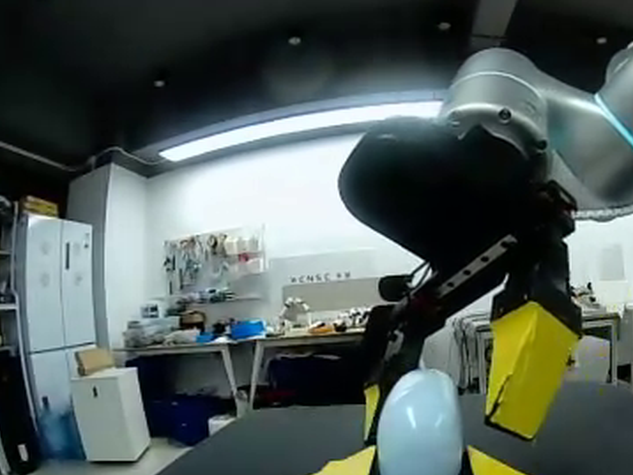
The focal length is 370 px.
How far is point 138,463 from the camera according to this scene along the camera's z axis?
2040 millimetres

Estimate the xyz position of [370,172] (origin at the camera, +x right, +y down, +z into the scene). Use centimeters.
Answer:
(2.6, -3.4, 19.0)

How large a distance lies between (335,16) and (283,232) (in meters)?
1.913

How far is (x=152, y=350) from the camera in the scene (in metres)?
2.852

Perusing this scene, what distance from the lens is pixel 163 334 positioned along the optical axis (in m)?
3.065

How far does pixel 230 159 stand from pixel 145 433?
8.453 feet

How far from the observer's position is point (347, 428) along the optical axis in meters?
0.505

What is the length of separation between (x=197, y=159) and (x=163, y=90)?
0.858 metres

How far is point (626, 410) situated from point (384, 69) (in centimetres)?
311.1

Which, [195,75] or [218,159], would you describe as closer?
[195,75]

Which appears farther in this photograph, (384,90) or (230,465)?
(384,90)

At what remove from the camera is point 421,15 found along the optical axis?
2.604 metres

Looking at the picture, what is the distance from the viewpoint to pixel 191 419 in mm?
2464

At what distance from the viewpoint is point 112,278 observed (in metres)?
3.231

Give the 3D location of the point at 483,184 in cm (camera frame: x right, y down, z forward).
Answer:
(8.1, -2.9, 17.3)

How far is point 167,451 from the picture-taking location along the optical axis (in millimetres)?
2253

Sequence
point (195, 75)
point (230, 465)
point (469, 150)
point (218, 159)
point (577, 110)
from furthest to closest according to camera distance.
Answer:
point (218, 159) > point (195, 75) > point (230, 465) > point (577, 110) > point (469, 150)

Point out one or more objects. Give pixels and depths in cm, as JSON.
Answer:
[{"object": "case", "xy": [419, 454], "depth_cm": 7.8}]
